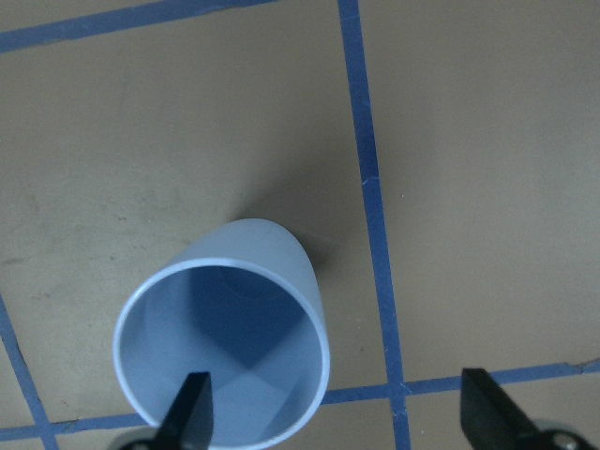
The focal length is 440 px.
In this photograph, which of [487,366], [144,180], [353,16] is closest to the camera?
[353,16]

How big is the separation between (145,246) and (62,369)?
0.345ft

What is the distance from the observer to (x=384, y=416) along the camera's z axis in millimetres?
280

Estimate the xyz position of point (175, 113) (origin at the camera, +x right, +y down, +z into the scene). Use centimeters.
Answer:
(-6.8, -6.0, 23.4)

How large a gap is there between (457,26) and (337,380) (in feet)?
0.70

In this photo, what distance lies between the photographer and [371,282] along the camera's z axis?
0.838ft

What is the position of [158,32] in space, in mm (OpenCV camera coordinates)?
(-73, -99, 224)

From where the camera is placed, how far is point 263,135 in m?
0.23

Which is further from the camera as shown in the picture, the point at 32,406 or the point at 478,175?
the point at 32,406

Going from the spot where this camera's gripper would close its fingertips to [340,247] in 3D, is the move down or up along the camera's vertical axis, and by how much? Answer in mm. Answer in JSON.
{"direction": "up", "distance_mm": 45}

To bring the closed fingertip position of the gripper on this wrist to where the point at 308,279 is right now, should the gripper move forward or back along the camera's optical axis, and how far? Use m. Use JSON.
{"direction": "forward", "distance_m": 0.021}

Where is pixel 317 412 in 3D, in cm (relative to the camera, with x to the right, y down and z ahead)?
(1.0, 12.0, 28.1)

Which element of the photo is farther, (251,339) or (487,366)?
(487,366)

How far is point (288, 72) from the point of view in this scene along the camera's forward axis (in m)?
0.23

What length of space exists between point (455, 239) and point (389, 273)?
0.04 metres

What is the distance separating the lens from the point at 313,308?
148 mm

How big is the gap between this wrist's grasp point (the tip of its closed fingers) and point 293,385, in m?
0.03

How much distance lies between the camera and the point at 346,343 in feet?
0.88

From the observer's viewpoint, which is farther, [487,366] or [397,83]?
[487,366]

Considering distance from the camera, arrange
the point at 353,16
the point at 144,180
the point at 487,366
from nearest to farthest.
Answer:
the point at 353,16
the point at 144,180
the point at 487,366

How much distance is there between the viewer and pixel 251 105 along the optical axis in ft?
0.76

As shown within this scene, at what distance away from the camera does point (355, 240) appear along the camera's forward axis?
24.9 cm

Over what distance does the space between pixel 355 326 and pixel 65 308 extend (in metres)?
0.18

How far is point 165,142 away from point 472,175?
0.17 m

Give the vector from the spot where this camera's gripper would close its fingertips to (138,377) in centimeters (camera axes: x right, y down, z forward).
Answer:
(-7.3, 0.0, 0.4)

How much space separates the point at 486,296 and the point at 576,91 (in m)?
0.12

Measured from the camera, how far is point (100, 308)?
266 millimetres
